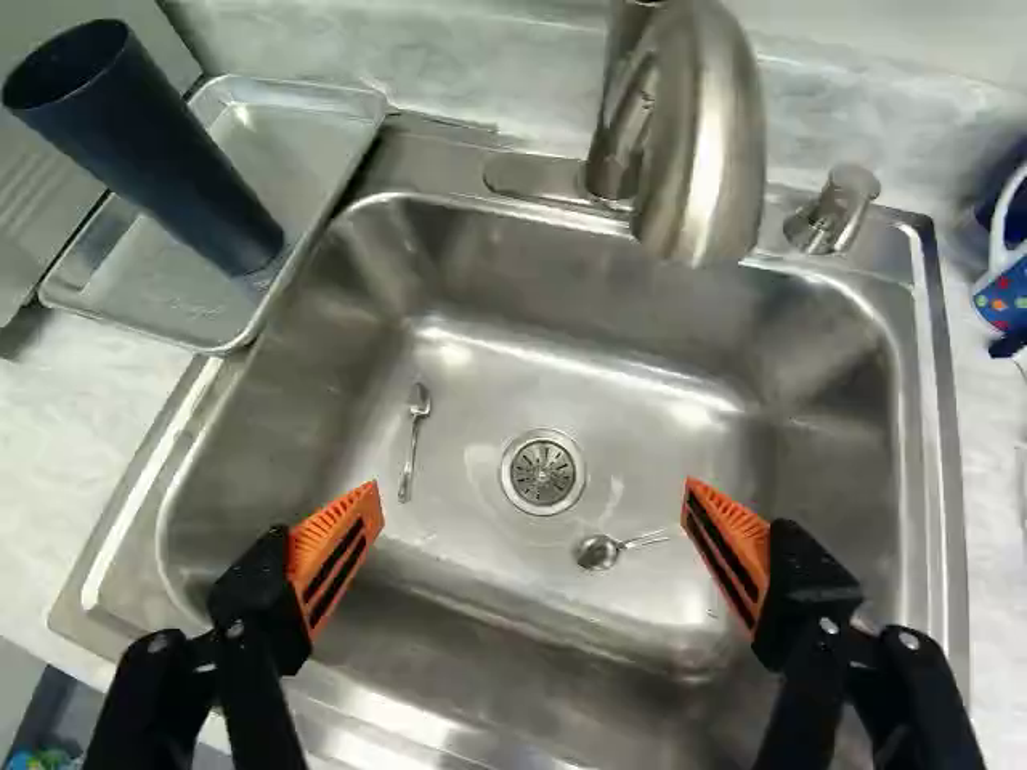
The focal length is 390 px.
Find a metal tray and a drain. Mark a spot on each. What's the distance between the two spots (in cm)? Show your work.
Metal tray: at (297, 135), depth ≈ 42.9 cm
Drain: at (544, 472), depth ≈ 50.1 cm
Difference in the image plane ≈ 48.3 cm
Depth difference = 50.1 - 42.9 = 7.2 cm
Total distance = √(difference in the image plane² + depth difference²) = √(48.3² + 7.2²) = 48.8 cm
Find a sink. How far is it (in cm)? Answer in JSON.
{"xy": [658, 387], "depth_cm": 52.0}
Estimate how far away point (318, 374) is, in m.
0.421
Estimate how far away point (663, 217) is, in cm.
15.0
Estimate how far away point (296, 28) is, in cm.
38.9
